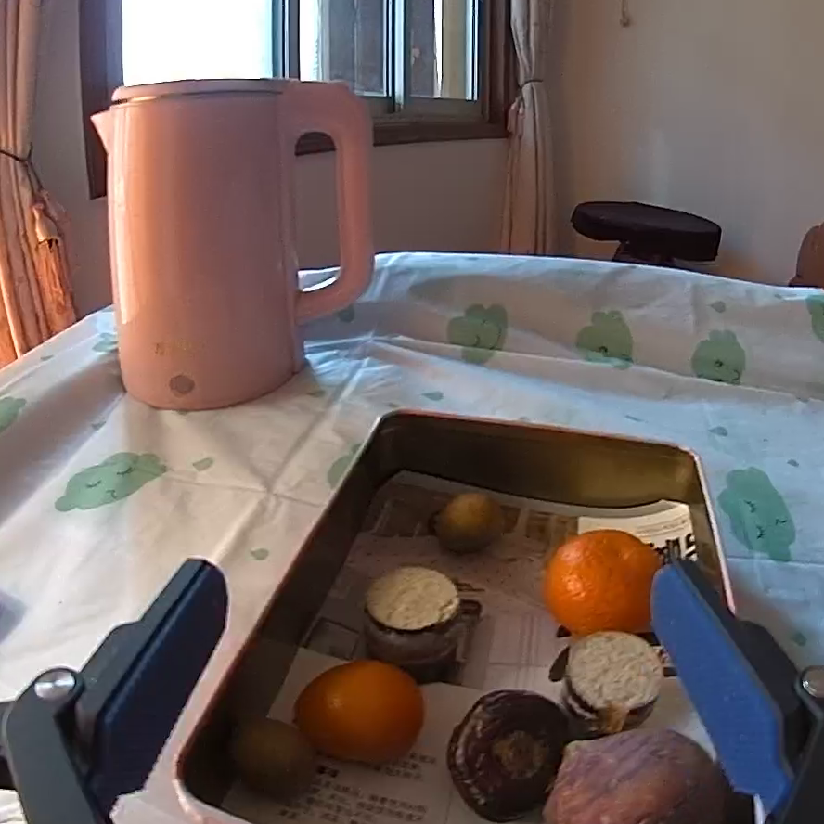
**If you cut out the yellow-green fruit at (470,521) and the pink kettle and pasted them in a row keeping their left-to-right order, which would be leftmost, the yellow-green fruit at (470,521) or the pink kettle?
A. the pink kettle B. the yellow-green fruit**
A.

**If the camera were level and pointing due north, would the pink kettle be toward the east or west?
A. west B. east**
A.

**Is the statement that the pink kettle outsizes the yellow-green fruit at (470,521) in real life untrue?
A. no B. yes**
A.

**In a horizontally flipped copy of this photo, which side of the large round brown-purple fruit at (636,803) would the yellow-green fruit at (470,521) be on: left or right?
A. left B. right**
B.

**If a sorter got both items wrong, which would it have put in the 'large' bin: the yellow-green fruit at (470,521) or the pink kettle?
A. the yellow-green fruit B. the pink kettle**
A.

**Splitting the image down the middle and listing items per half, on which half's list, right or left, does the large round brown-purple fruit at (636,803) not appear?
A. left B. right**
A.

